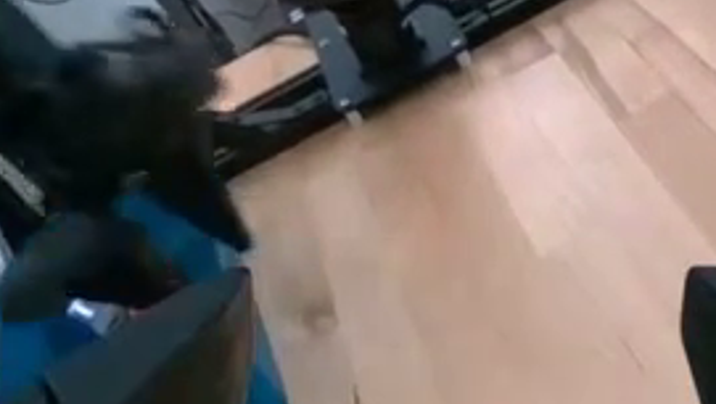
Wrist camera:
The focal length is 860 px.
Estimate how far point (368, 146) lies from point (682, 228) in the physical scene.
=> Looks like 0.281 meters.
Q: distance between point (540, 220) and point (437, 370)?
=> About 0.126 meters, straight-line.
What distance is there between point (91, 283) and point (120, 91)?
=> ~0.093 meters
Quick one: depth of point (91, 283)?
=> Roughly 0.371 meters.
